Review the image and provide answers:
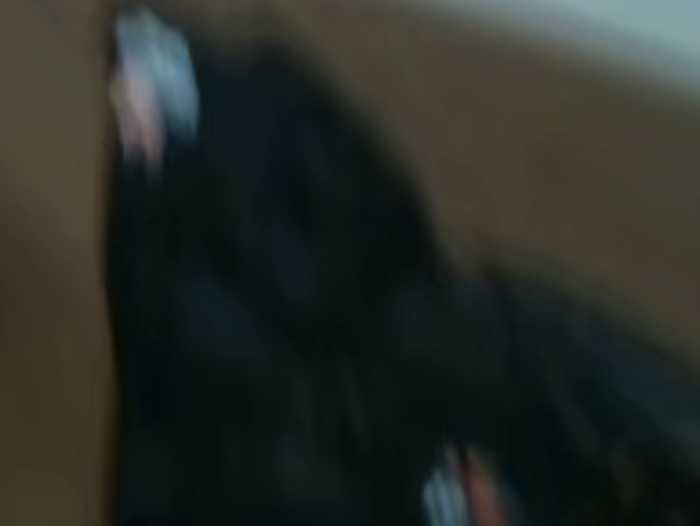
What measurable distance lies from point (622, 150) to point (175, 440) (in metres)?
0.360

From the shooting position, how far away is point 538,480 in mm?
597

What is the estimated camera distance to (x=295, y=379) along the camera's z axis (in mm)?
554

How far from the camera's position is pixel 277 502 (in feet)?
1.707

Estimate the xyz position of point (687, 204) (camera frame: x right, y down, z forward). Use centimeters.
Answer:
(19.0, -3.6, 74.9)

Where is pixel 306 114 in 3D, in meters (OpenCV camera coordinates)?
(-0.025, -0.079, 0.633)

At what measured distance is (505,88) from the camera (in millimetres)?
722

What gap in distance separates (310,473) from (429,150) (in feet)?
0.698

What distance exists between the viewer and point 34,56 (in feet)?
1.864

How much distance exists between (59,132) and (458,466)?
0.244 meters

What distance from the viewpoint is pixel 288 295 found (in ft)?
1.878

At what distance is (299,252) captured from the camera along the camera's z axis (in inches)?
23.13

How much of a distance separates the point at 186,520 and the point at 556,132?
34.8 centimetres

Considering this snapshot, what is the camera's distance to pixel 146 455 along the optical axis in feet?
1.636

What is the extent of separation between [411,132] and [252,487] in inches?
9.42

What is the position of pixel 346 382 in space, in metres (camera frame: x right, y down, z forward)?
(-0.005, 0.055, 0.569)

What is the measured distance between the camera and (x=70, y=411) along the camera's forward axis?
19.44 inches

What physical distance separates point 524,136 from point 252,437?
10.79 inches
